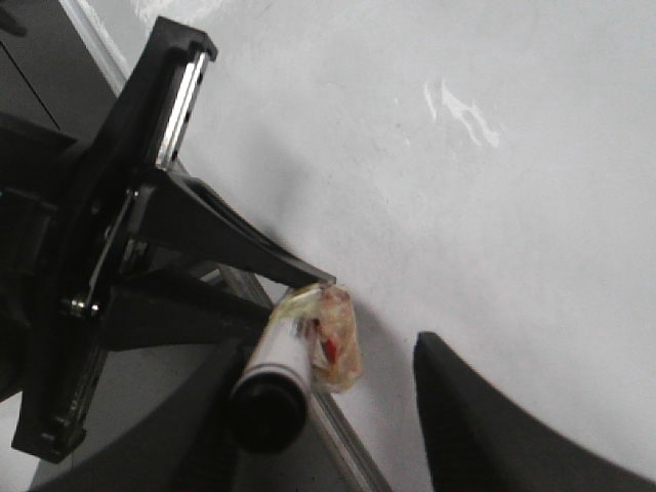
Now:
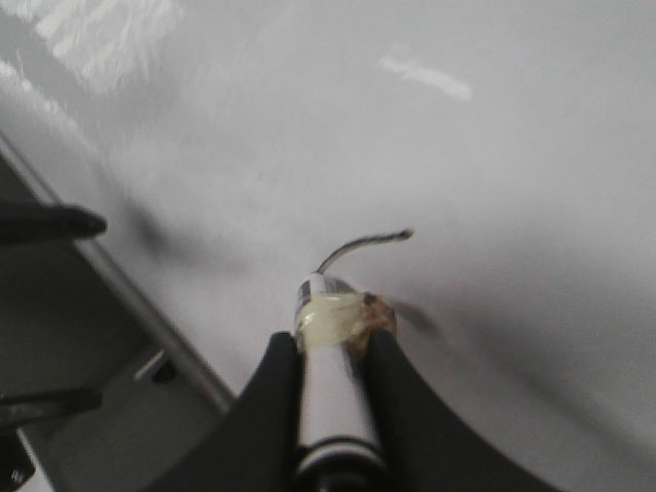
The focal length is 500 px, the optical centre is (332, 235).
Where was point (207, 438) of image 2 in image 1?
on the gripper
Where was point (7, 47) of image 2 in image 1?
out of view
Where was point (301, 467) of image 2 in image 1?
on the gripper
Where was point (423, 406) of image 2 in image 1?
on the gripper
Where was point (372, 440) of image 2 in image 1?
on the gripper
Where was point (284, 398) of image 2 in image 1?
on the gripper
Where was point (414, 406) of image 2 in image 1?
on the gripper
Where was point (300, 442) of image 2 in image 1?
on the gripper
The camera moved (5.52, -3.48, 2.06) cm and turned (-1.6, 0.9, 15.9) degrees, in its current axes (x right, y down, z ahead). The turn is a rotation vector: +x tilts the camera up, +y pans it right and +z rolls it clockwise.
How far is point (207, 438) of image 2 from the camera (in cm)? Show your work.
Match in image 1: it moves with the camera, so can't triangulate
Depth by eye ~ 7.3 cm
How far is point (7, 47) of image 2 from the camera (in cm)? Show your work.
Match in image 1: out of view, so can't triangulate
Depth by eye ~ 35.8 cm
